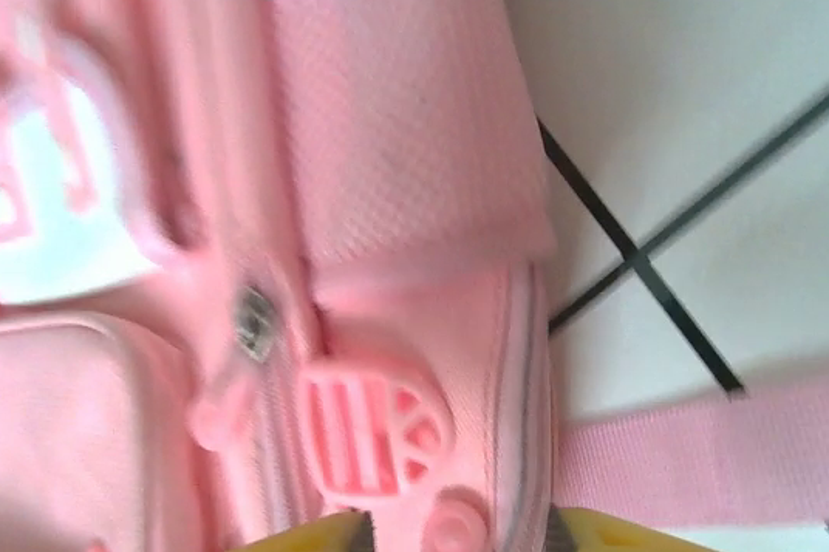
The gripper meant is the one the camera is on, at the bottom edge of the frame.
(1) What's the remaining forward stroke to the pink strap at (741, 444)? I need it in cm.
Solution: 3.3 centimeters.
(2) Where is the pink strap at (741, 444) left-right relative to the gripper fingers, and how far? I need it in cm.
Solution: Right: 5.9 centimeters.
